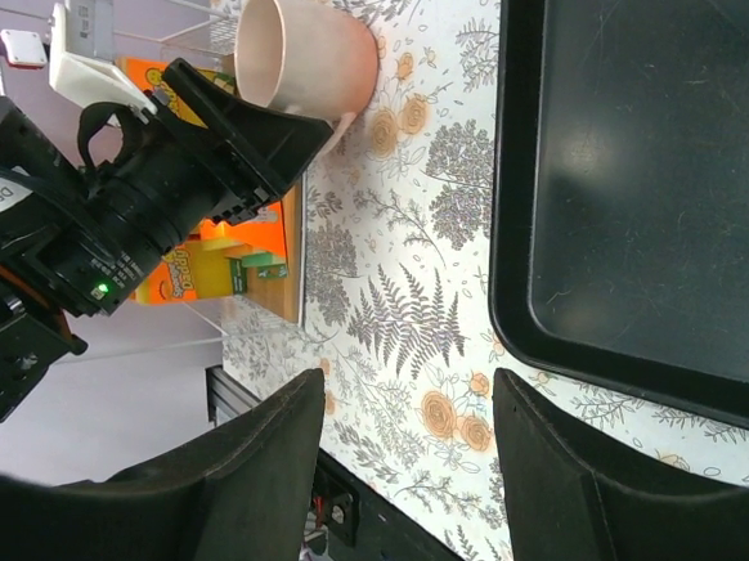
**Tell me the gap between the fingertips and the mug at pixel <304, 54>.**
30.9 cm

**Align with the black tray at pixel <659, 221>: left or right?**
right

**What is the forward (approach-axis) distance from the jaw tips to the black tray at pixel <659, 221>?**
12.5 cm

